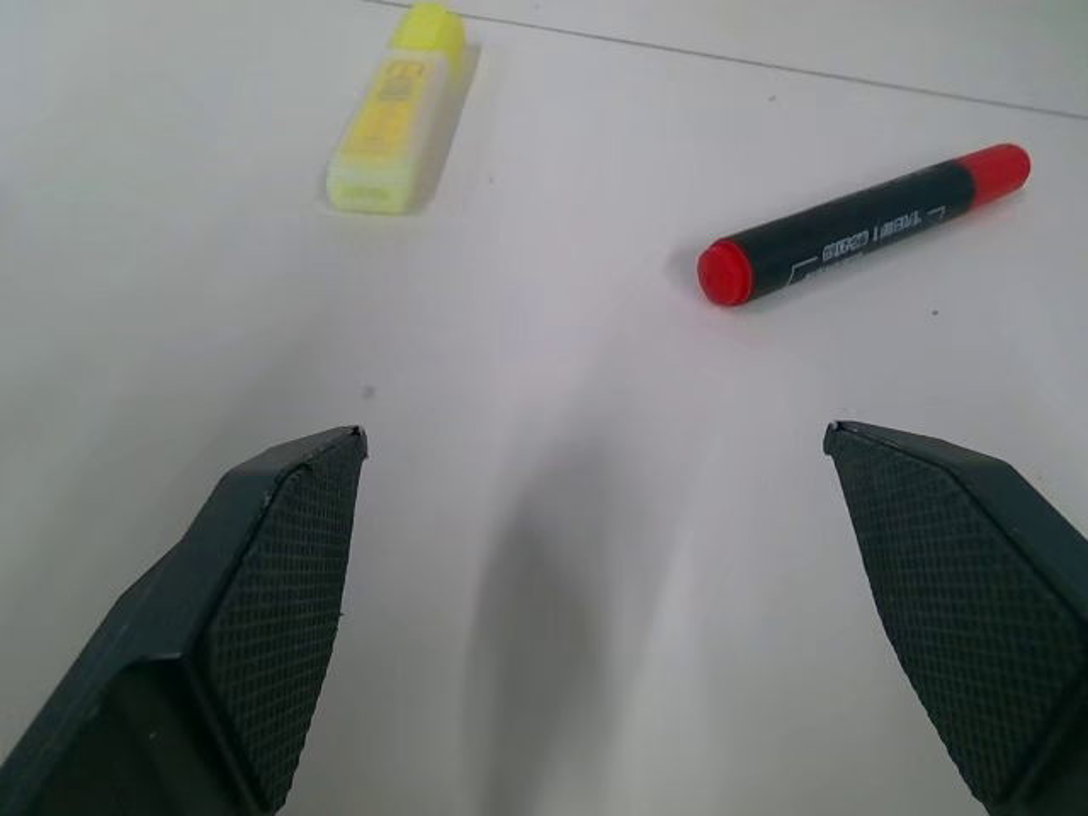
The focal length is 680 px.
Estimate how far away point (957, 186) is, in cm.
20.4
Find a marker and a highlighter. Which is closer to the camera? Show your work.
Marker: pixel (864, 221), depth ≈ 19.0 cm
Highlighter: pixel (400, 107), depth ≈ 21.6 cm
Comparison: 19.0 < 21.6
Closer to the camera: marker
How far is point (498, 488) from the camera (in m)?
0.146
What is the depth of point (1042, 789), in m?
0.061
